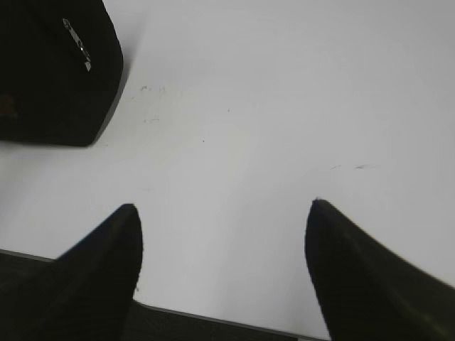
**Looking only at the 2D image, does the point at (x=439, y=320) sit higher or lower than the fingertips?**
Lower

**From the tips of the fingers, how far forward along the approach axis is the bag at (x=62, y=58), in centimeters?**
24.8cm

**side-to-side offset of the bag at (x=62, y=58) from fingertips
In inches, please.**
Left 5.9in

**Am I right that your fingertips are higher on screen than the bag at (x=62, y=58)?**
No

